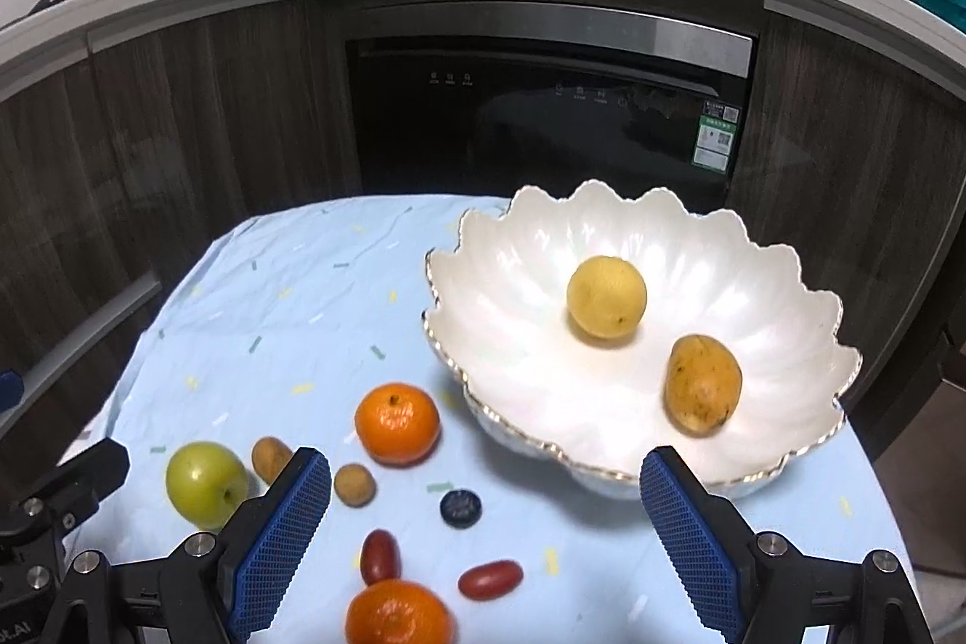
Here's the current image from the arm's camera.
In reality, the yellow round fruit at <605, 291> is 5.3 centimeters wide.
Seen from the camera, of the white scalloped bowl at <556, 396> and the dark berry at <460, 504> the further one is the white scalloped bowl.
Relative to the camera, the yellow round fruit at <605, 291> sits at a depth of 27.5 centimeters.
